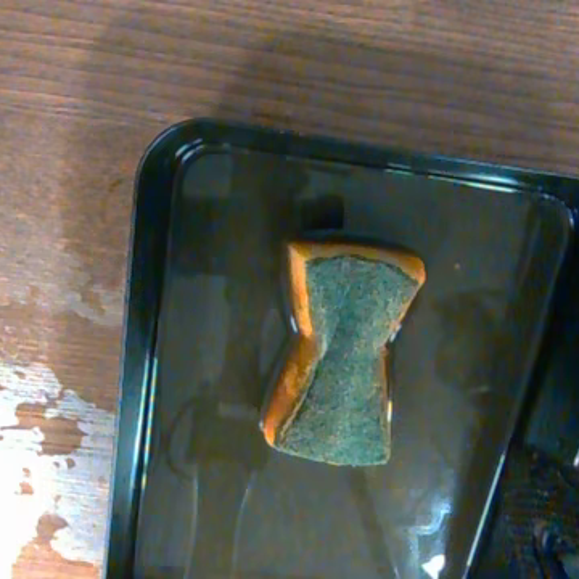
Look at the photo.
- To grab the sponge, should the gripper head right or left in the camera's view?
- right
- Is the narrow black tray at [531, 240] neither left of the centre nor in the exact middle of the photo?
- yes
- In the camera image, if the gripper moves a little to the left, is it moving toward or away from the sponge?
- away from
- Would cropping away the right half of the photo leave the part of the narrow black tray at [531, 240] in it?
- no
